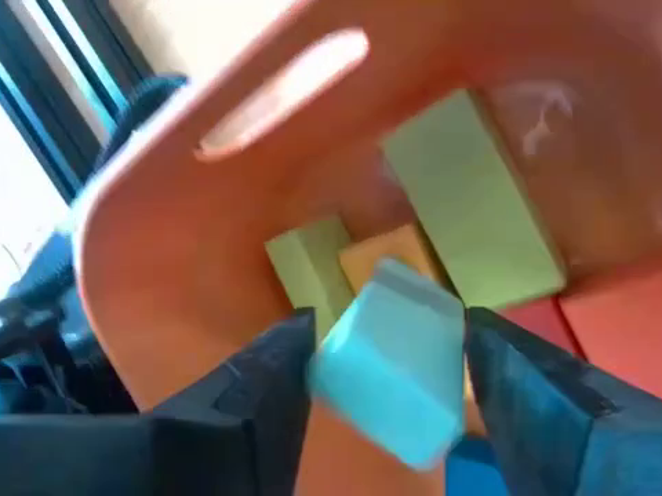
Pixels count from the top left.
Work out how far the teal block at (392, 361) is from the red block at (635, 338). -> 7.7 centimetres
Tell me if the teal block at (392, 361) is nearer to the camera than 5 centimetres. Reply YES or NO. -> NO
Is the large green bar at (476, 219) at a shallower depth than the spot at (0, 199)? Reply YES or NO. -> YES
What's nearer the camera in this picture, the spot at (137, 325) or the spot at (360, 385)? -> the spot at (360, 385)
Depth check: which is nearer the camera, the red block at (635, 338) or the spot at (44, 225)? -> the red block at (635, 338)
Let me know the depth of the spot at (170, 473). -> 3.7 centimetres
Compute the depth of the spot at (593, 303) in camera coordinates. -> 11.6 centimetres
